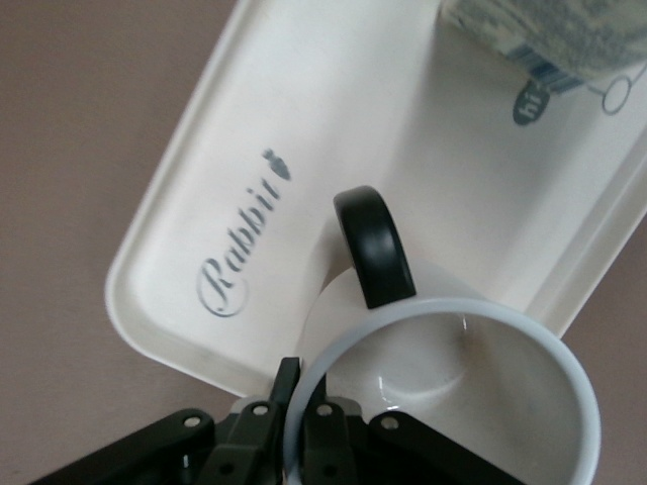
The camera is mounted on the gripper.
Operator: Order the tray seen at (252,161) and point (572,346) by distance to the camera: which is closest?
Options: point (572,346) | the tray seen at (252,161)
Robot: the tray seen at (252,161)
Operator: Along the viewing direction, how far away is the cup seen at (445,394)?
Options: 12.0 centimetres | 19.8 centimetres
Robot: 19.8 centimetres
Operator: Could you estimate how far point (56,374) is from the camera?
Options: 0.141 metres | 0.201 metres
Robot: 0.201 metres
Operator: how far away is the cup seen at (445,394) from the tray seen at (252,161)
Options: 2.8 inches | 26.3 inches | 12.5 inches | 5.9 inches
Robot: 5.9 inches
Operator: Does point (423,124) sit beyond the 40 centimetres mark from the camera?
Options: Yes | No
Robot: No
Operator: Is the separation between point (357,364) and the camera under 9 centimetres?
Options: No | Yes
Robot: No
